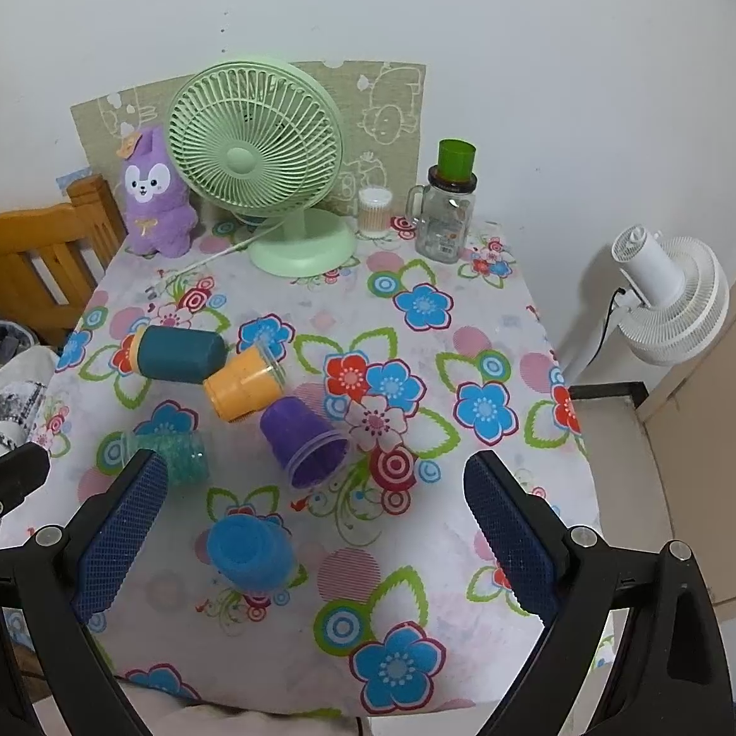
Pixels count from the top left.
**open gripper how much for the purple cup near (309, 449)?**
About 5.9 centimeters.

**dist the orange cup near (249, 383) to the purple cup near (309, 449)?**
About 10.6 centimeters.

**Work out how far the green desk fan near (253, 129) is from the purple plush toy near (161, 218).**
About 29.1 centimeters.

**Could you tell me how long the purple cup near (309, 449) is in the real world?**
About 9.5 centimeters.

